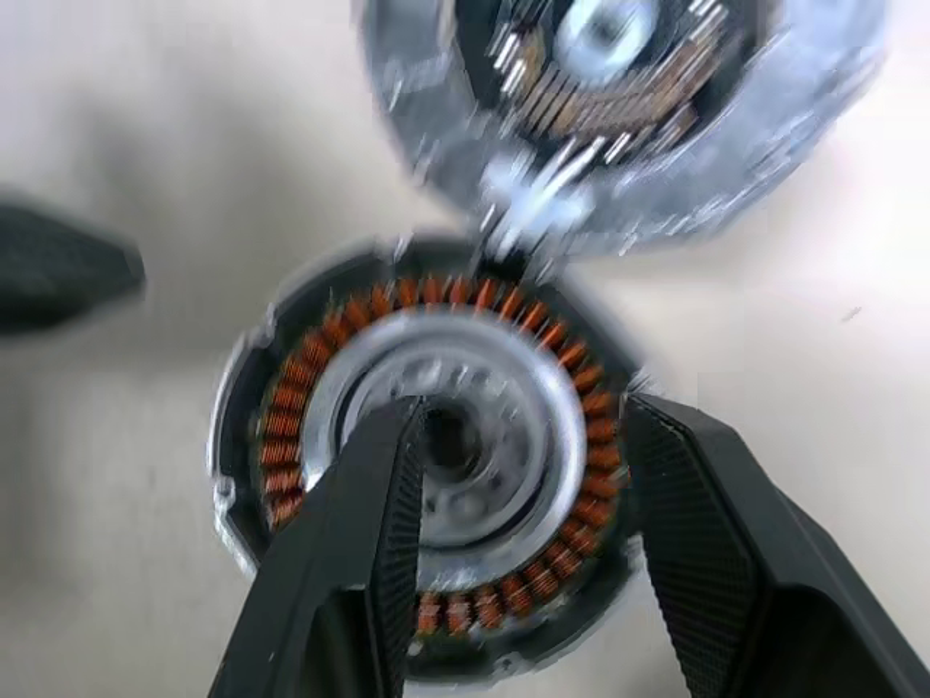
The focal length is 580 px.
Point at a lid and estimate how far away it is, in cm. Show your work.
Position in the image: (589, 127)
Edges: (393, 127), (826, 127)
Size in pixels = 826 - 393 = 433 px
Physical size ≈ 8.5 cm
Distance = focal length * physical size / size in pixels = 580 * 8.5 / 433 = 11.4 cm
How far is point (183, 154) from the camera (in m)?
0.17
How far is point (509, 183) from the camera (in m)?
0.12
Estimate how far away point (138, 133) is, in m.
0.17
